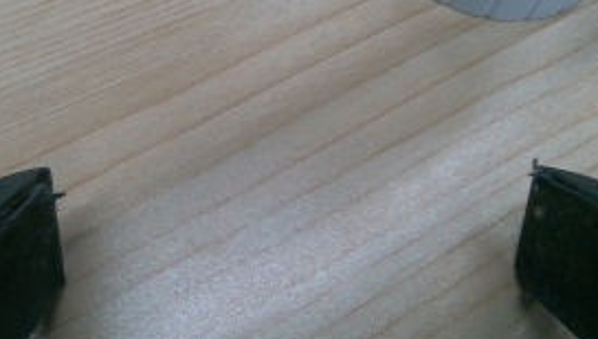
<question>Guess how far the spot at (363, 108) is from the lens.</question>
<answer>0.115 m.</answer>
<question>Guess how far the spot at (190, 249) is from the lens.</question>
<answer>0.096 m.</answer>
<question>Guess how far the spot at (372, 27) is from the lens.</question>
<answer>0.126 m.</answer>
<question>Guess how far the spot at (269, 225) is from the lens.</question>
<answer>0.100 m.</answer>
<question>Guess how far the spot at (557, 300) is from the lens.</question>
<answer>0.085 m.</answer>
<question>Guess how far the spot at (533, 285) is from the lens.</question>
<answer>0.093 m.</answer>
